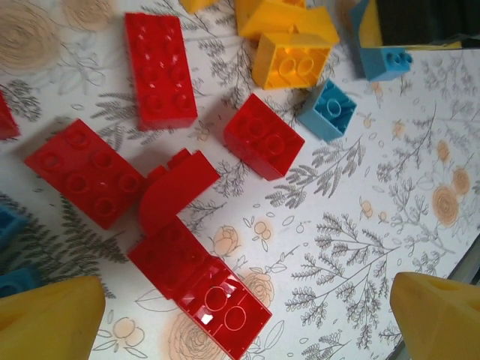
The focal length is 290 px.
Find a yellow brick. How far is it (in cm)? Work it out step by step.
Location: (290, 60)
Edges: (254, 61), (325, 63)
Size in pixels = sqrt((325 - 254)^2 + (63 - 61)^2) = 71 px
Physical size: about 5.2 cm
Depth = focal length * physical size / size in pixels = 290 * 5.2 / 71 = 21.2 cm
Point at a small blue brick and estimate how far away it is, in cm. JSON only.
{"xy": [20, 280], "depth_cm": 12.2}
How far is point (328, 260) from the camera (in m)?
0.216
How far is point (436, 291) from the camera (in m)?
0.075
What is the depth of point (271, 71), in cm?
19.3
